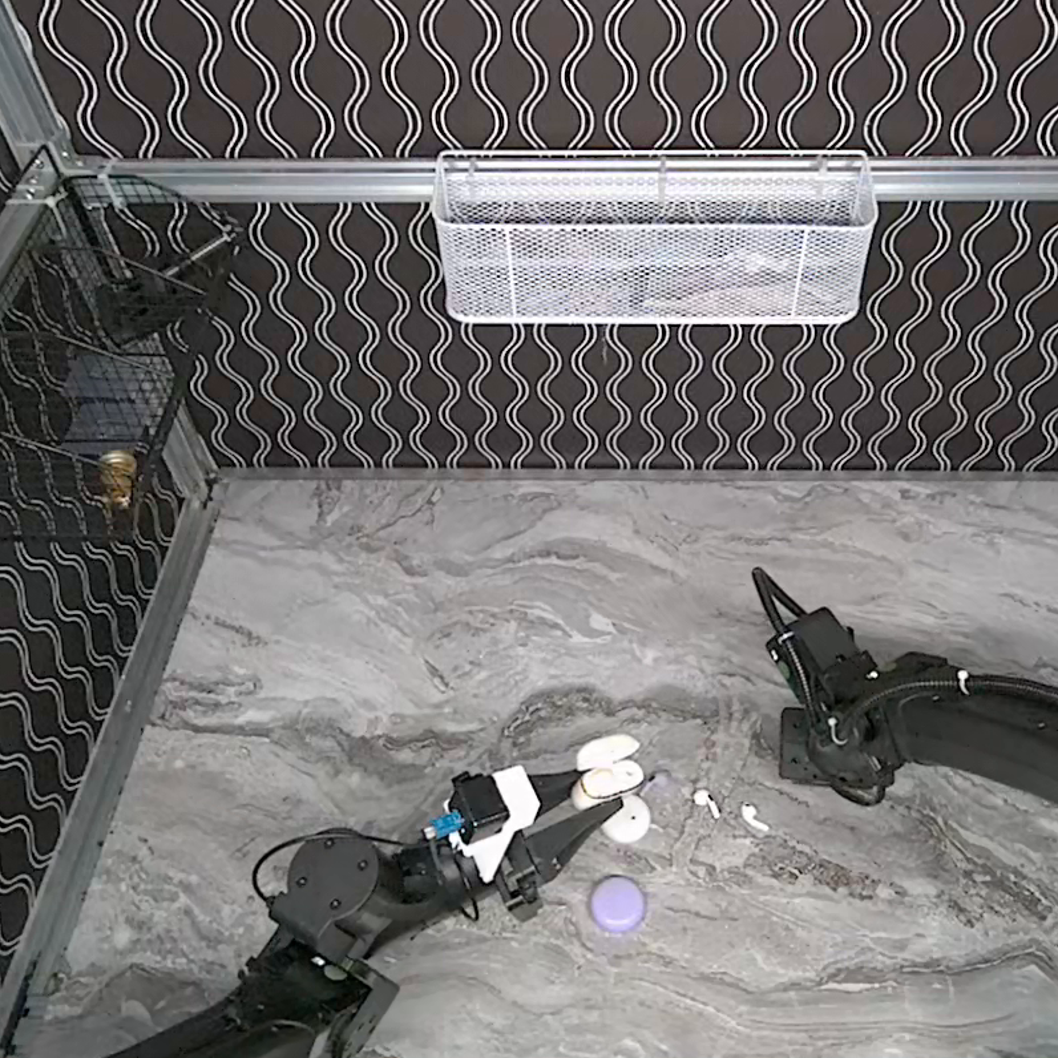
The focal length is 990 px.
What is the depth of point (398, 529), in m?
1.178
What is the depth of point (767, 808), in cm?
96.1
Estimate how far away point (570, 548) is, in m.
1.159
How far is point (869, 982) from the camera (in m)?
0.856
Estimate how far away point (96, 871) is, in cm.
91.7
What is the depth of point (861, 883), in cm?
91.1
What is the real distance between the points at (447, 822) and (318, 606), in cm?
56.3
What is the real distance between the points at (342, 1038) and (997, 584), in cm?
83.4
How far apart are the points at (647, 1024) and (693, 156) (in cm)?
79.8
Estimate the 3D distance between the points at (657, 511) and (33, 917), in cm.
76.7
